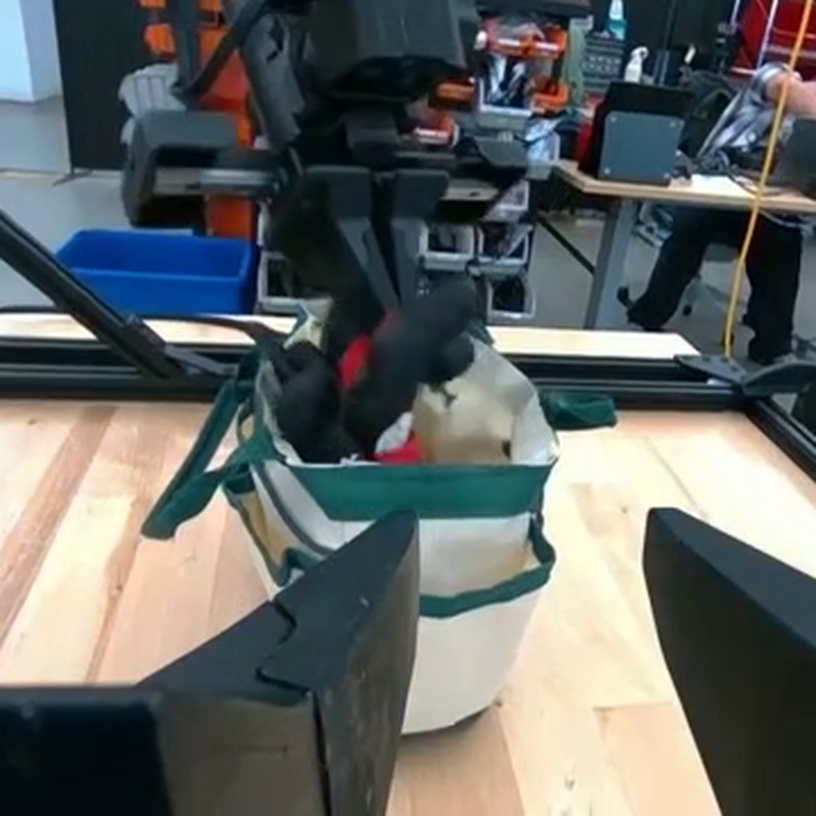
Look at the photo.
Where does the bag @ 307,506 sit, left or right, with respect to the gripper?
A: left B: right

A: left

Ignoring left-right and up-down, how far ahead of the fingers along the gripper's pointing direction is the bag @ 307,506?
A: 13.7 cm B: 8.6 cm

A: 13.7 cm

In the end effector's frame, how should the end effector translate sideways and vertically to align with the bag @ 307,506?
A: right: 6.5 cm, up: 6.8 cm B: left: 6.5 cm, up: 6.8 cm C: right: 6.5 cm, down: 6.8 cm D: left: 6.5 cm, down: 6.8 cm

D: left: 6.5 cm, down: 6.8 cm

